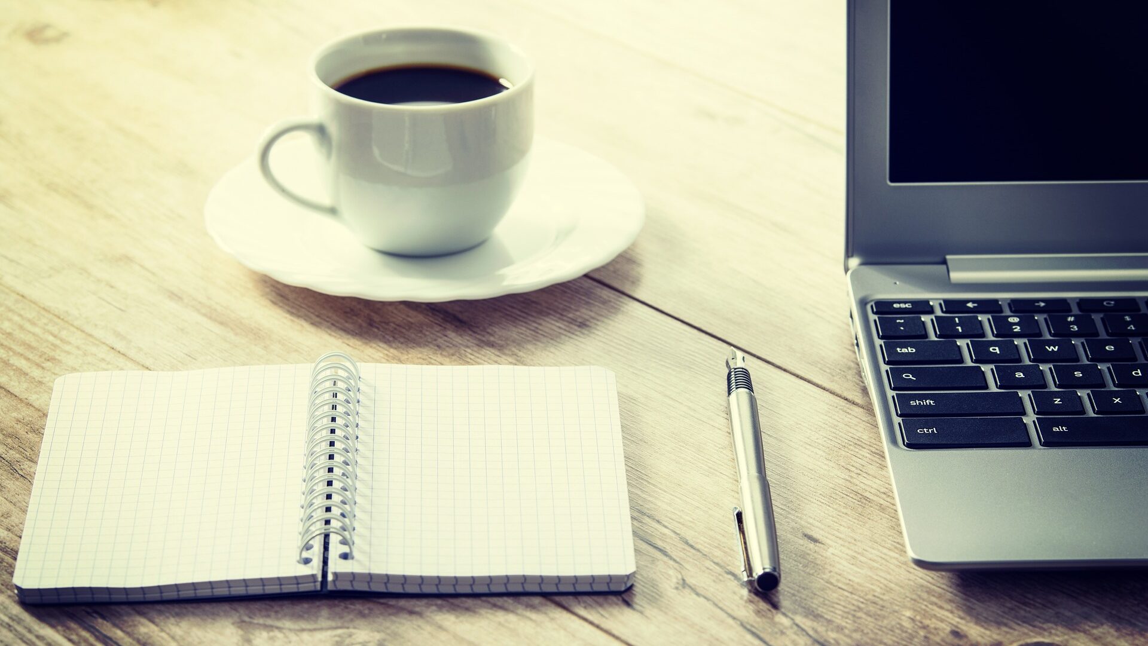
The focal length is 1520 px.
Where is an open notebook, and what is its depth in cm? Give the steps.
Pixel: (330, 482)
Opposite edges: (36, 491), (623, 473)
Apparent size = sqrt((623 - 36)^2 + (491 - 473)^2) = 587 px
Physical size: about 19.1 cm
Depth = focal length * physical size / apparent size = 1520 * 19.1 / 587 = 49.5 cm
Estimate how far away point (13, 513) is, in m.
0.486
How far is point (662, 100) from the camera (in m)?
0.752
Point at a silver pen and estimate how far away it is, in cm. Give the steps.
Pixel: (751, 481)
Opposite edges: (732, 348), (765, 591)
Apparent size = sqrt((765 - 732)^2 + (591 - 348)^2) = 245 px
Physical size: about 8.1 cm
Depth = focal length * physical size / apparent size = 1520 * 8.1 / 245 = 50.3 cm
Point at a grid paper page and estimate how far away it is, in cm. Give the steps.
Pixel: (489, 481)
Opposite edges: (359, 486), (625, 478)
Apparent size = sqrt((625 - 359)^2 + (486 - 478)^2) = 266 px
Physical size: about 8.7 cm
Depth = focal length * physical size / apparent size = 1520 * 8.7 / 266 = 49.7 cm
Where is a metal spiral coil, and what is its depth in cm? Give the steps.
Pixel: (330, 458)
Opposite edges: (319, 557), (338, 352)
Apparent size = sqrt((338 - 319)^2 + (557 - 352)^2) = 206 px
Physical size: about 6.7 cm
Depth = focal length * physical size / apparent size = 1520 * 6.7 / 206 = 49.4 cm
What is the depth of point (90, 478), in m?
0.491
